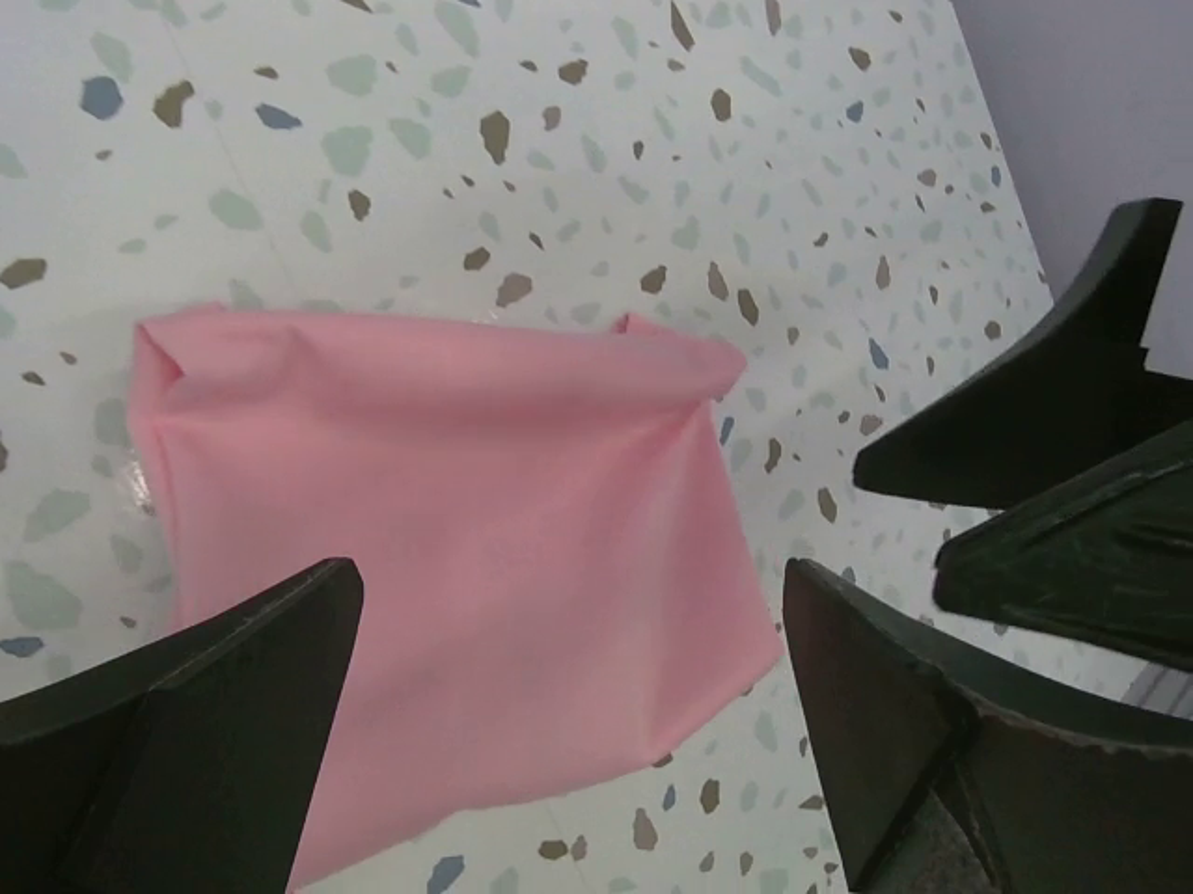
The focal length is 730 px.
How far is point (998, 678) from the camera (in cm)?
8.5
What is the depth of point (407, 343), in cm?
24.9
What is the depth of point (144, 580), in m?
0.245
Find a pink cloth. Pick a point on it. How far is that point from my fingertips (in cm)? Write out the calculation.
Where the fingertips would meet: at (568, 573), depth ≈ 14.8 cm
Pink cloth: at (519, 485), depth ≈ 28.5 cm
Forward = object depth - fingertip depth = 28.5 - 14.8 = 13.7 cm
Right of the fingertips ≈ -2.7 cm
Down from the fingertips ≈ -1.2 cm
Straight-line distance = sqrt(forward^2 + right^2 + down^2) = sqrt(13.7^2 + (-2.7)^2 + (-1.2)^2) = 14.0 cm
